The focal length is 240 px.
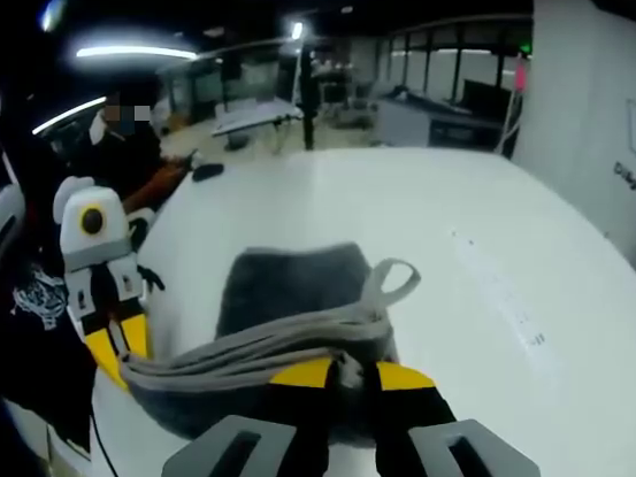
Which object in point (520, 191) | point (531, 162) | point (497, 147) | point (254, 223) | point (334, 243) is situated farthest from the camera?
point (497, 147)

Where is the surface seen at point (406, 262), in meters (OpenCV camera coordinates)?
(0.120, 0.032, 0.315)

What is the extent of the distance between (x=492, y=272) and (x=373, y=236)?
0.201m

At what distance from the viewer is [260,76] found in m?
3.265

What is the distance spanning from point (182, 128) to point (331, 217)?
15.784 ft

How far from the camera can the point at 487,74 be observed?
2419 millimetres

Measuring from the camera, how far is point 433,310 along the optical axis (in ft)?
0.858

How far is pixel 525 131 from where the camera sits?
1641 millimetres

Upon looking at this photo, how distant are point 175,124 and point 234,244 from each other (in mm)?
4827

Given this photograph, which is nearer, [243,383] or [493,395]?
[243,383]

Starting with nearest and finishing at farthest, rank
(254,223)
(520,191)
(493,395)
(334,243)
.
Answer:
(493,395) → (334,243) → (254,223) → (520,191)

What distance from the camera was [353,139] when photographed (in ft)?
10.242

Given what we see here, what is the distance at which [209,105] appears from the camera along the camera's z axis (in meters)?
3.645

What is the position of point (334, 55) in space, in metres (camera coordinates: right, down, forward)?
(0.184, -3.419, 3.612)

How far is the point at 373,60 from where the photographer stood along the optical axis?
3.947 metres

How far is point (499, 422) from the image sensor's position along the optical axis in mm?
137

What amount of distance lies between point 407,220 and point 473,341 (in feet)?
0.807

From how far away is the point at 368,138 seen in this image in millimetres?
3120

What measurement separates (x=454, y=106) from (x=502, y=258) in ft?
8.153

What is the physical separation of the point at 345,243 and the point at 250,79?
4.091 metres

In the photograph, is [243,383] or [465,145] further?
[465,145]

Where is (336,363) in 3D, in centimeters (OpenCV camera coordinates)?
(0.8, 5.9, 10.4)

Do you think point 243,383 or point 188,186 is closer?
point 243,383
